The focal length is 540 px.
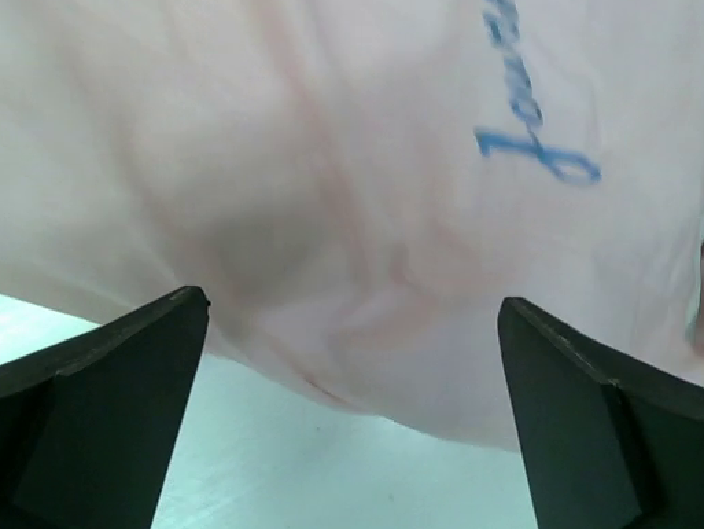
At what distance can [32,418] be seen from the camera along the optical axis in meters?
0.079

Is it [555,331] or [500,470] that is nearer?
[555,331]

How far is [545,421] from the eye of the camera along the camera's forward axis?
0.357 ft

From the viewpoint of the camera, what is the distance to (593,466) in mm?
86

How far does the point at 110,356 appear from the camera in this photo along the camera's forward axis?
101 millimetres

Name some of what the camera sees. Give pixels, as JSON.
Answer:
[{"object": "pillowcase", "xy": [345, 117]}]

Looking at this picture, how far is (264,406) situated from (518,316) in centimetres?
17.8

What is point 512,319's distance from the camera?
135 millimetres

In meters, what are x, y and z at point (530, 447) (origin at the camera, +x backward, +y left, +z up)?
(-0.120, -0.040, -0.041)

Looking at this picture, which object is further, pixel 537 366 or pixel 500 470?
pixel 500 470

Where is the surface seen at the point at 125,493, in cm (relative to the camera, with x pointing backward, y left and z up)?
(-10.8, 4.4, -4.5)

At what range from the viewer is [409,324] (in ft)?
0.815

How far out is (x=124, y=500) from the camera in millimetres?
108

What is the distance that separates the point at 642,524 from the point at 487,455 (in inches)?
10.66

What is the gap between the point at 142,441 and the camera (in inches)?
4.53

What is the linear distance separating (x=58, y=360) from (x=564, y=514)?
95 mm

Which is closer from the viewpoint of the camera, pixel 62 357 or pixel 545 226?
pixel 62 357

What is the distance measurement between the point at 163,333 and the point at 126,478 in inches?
1.24
